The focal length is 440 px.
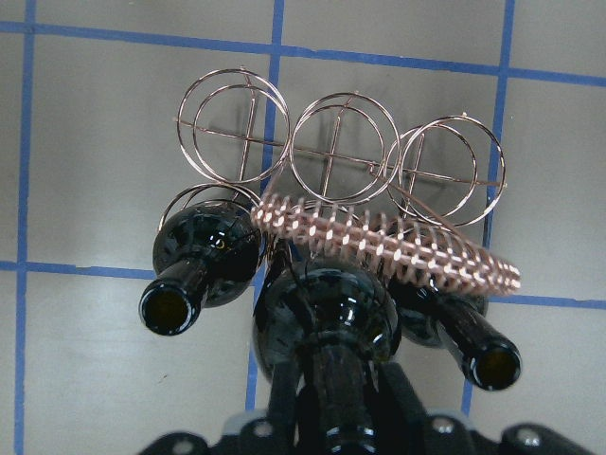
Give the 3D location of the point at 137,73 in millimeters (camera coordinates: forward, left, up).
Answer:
(436, 170, 151)

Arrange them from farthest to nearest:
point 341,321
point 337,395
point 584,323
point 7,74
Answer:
1. point 584,323
2. point 7,74
3. point 341,321
4. point 337,395

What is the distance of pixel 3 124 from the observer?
434 millimetres

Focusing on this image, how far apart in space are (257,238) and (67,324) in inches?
10.94

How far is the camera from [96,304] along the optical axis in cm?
45.5

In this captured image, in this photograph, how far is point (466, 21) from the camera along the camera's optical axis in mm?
446

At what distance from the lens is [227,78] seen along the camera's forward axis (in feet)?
1.45

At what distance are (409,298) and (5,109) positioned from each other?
1.404 ft

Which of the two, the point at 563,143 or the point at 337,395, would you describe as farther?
the point at 563,143

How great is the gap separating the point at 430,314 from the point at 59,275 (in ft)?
1.24

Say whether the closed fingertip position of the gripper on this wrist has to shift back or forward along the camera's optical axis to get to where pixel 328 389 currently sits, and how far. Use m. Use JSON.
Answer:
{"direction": "back", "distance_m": 0.025}

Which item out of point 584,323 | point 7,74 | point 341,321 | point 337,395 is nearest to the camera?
point 337,395

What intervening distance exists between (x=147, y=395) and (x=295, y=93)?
13.94 inches

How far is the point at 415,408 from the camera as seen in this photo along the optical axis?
0.12 metres

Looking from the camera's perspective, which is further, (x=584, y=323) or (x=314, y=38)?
(x=584, y=323)

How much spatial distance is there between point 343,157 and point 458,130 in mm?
124

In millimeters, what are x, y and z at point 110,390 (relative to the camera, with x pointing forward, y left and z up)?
(463, 210, -176)

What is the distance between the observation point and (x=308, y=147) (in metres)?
0.45

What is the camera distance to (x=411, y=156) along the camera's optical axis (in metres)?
0.45

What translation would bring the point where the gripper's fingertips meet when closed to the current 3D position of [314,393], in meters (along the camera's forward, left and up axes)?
(-0.026, 0.009, 0.008)

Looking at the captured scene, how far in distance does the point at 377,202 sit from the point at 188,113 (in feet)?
0.70

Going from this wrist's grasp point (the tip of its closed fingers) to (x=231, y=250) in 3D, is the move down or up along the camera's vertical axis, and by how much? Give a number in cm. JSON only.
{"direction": "up", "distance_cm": 4.4}

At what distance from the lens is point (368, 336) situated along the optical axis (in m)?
0.19

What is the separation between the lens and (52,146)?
1.439 feet

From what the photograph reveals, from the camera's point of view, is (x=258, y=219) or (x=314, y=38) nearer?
(x=258, y=219)

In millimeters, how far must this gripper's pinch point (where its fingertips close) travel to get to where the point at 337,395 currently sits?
31

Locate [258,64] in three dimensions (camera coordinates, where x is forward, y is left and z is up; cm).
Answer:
(44.1, 5.1, 16.1)
